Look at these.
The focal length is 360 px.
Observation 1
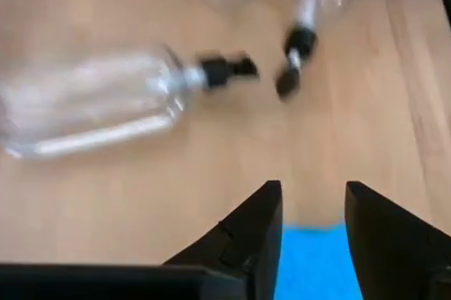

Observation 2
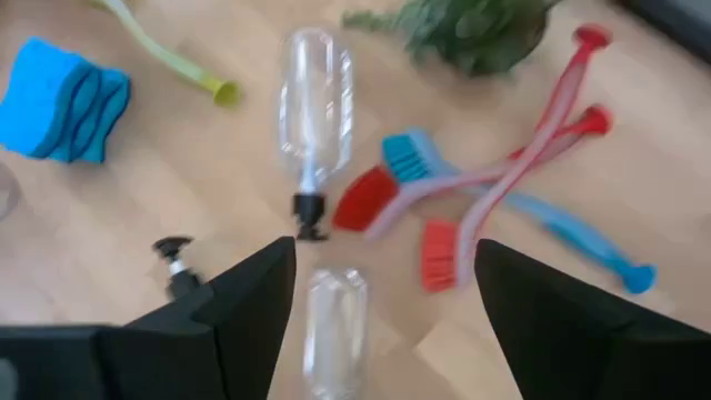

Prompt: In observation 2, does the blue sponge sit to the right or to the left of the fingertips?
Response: left

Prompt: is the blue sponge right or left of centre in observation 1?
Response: right

